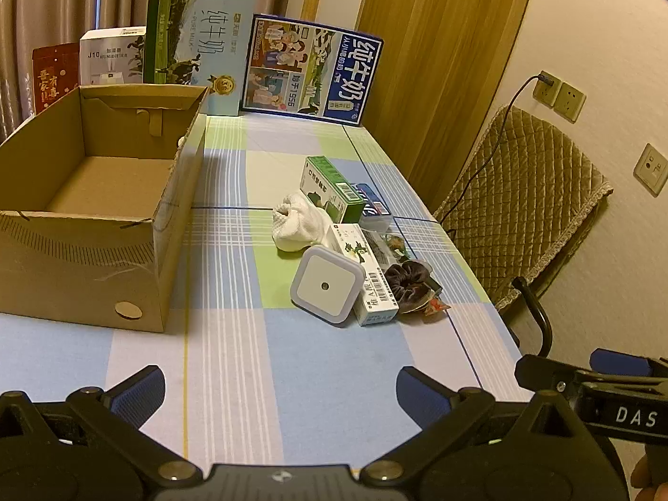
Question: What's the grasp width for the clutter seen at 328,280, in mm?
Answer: 64

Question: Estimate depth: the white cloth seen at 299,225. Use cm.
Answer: 39.5

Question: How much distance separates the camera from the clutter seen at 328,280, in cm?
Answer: 34.1

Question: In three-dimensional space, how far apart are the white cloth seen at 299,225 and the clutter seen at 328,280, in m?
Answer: 0.087

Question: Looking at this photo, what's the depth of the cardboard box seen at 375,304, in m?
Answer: 0.350

